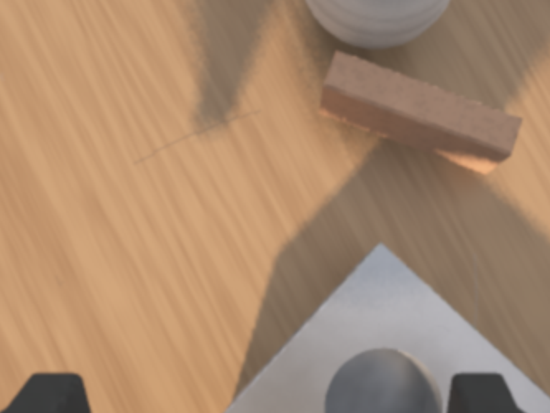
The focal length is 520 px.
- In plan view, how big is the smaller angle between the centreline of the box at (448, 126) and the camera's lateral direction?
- 20 degrees
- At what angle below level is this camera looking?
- 78 degrees
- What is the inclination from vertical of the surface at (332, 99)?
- 1 degree
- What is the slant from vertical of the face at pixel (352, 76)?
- 90 degrees
